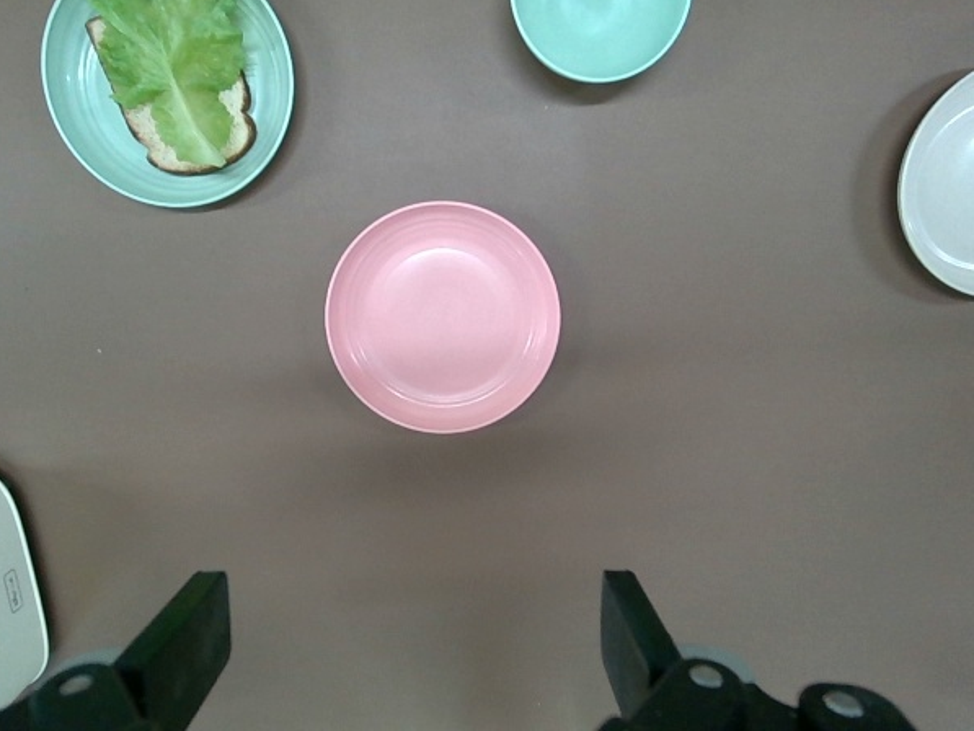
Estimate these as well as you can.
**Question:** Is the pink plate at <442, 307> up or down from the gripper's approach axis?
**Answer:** up

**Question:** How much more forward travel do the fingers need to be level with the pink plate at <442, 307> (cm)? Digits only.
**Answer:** 39.8

